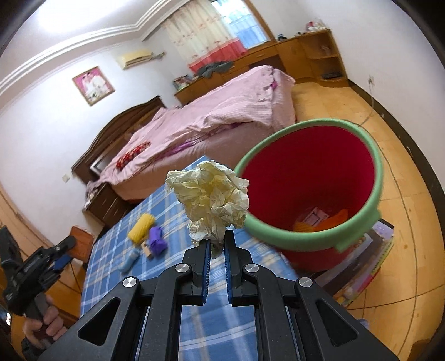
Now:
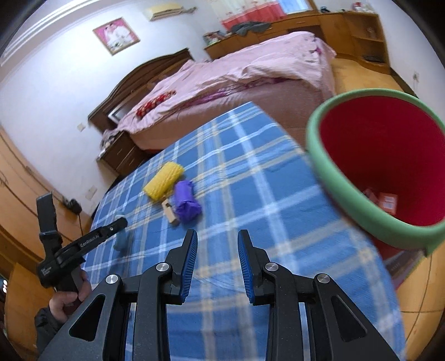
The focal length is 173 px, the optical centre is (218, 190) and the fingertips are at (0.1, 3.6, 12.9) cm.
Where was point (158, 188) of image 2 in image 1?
[138, 233]
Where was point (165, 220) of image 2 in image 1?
[144, 256]
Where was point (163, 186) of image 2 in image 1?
[141, 231]
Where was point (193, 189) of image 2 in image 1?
[161, 232]
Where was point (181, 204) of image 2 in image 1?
[152, 242]
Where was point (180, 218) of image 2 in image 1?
[153, 253]
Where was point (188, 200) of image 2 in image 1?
[157, 239]
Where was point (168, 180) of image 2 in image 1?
[144, 227]
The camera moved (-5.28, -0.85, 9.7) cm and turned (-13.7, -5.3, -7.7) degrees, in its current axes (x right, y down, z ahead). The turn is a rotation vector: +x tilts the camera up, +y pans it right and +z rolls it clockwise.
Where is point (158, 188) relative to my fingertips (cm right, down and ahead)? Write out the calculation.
Match in image 1: (138, 233)
Lens distortion: too large to triangulate
Depth ≈ 27.7 cm
Right of the camera ≈ -10.1 cm
Down from the camera ≈ -0.3 cm
From the fingertips = (right, down, depth) - fingertips = (-10.1, -0.3, 27.7) - (0.1, 3.6, 12.9) = (-10.2, -3.9, 14.8) cm
Between the fingers? no
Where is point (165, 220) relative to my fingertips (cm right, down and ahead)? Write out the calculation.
Match in image 1: (144, 256)
Lens distortion: too large to triangulate
Depth ≈ 25.2 cm
Right of the camera ≈ -8.2 cm
Down from the camera ≈ 4.7 cm
From the fingertips = (right, down, depth) - fingertips = (-8.2, 4.7, 25.2) - (0.1, 3.6, 12.9) = (-8.3, 1.1, 12.3) cm
Between the fingers? no
